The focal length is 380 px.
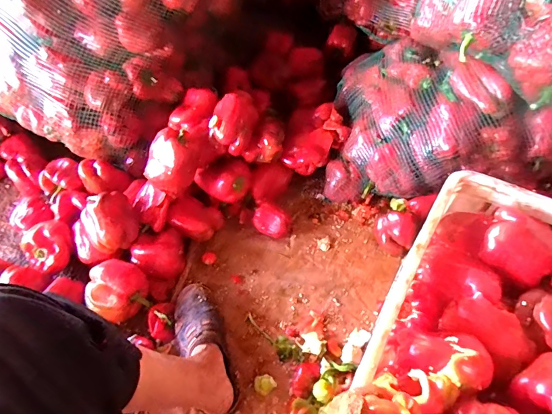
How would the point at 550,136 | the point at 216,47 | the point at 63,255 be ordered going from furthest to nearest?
the point at 216,47 → the point at 63,255 → the point at 550,136

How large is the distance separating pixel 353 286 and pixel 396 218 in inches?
6.46

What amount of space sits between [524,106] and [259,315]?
2.081 ft

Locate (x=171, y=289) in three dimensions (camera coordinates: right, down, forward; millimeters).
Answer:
(-219, 173, 802)

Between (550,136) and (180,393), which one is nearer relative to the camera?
(180,393)

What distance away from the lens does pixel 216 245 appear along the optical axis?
2.766 ft

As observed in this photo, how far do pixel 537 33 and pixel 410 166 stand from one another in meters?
0.291

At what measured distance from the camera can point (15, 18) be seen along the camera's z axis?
2.335ft

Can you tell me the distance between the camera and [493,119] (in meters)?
0.696

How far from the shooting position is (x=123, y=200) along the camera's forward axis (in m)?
0.755

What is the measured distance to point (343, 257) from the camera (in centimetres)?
81.6

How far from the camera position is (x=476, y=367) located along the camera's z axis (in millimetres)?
426

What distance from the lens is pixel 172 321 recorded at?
74.9cm

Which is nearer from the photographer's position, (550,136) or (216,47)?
(550,136)

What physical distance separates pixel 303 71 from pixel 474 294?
77.0 centimetres

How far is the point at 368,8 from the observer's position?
1116mm

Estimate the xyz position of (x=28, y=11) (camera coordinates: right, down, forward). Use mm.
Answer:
(-468, -370, 724)

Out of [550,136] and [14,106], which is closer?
[550,136]

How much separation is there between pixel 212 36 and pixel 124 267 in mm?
527

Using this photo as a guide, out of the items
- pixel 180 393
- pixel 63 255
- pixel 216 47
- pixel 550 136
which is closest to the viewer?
pixel 180 393

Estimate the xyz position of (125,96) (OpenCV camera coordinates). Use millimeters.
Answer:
(-308, -227, 783)

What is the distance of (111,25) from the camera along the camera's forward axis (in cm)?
75.4

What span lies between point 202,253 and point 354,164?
381 millimetres
